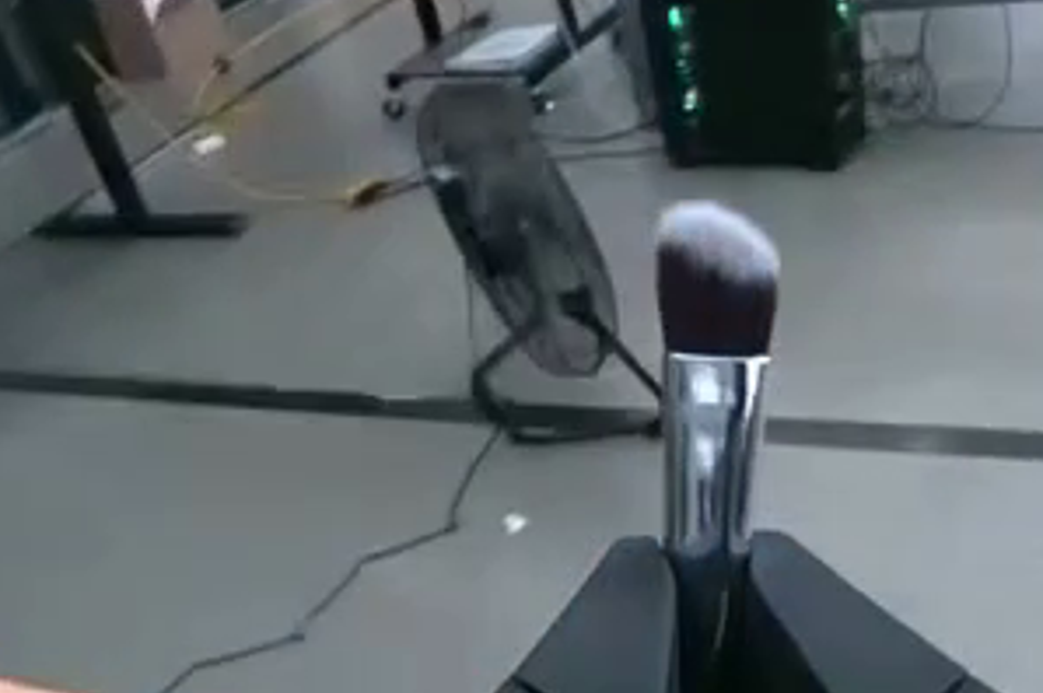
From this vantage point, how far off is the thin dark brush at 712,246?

Maybe 0.099 meters.

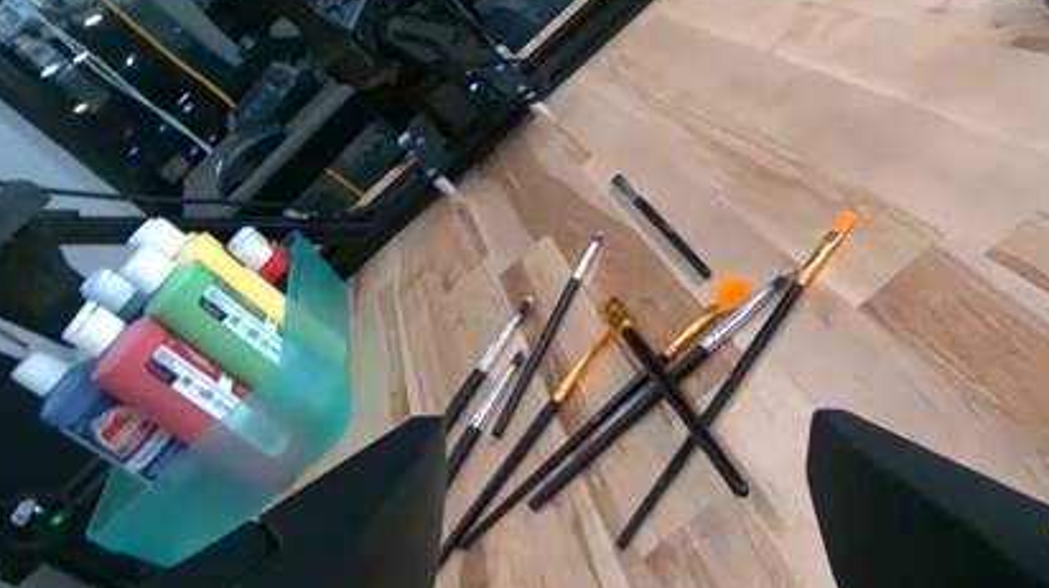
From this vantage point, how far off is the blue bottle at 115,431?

Maybe 0.526 meters.

